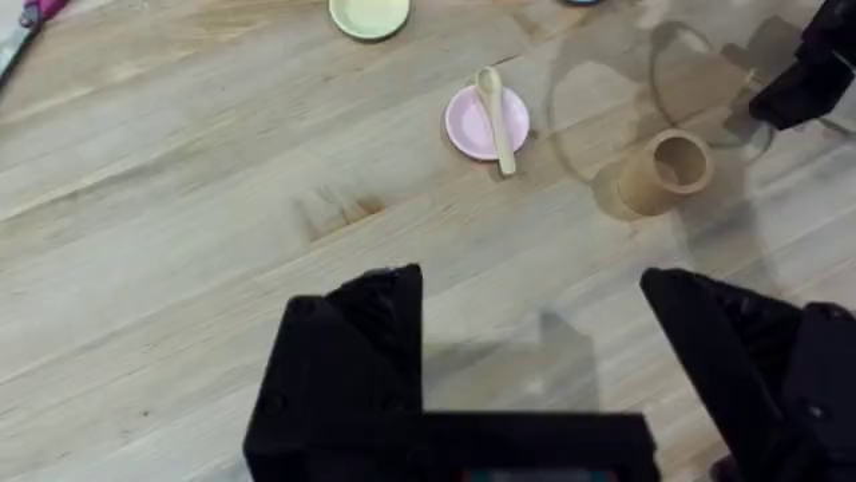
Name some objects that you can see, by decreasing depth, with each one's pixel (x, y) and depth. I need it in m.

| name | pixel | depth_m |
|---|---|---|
| pink plate | [468, 127] | 0.466 |
| wooden spoon | [488, 85] | 0.464 |
| brown cylindrical cup | [674, 165] | 0.438 |

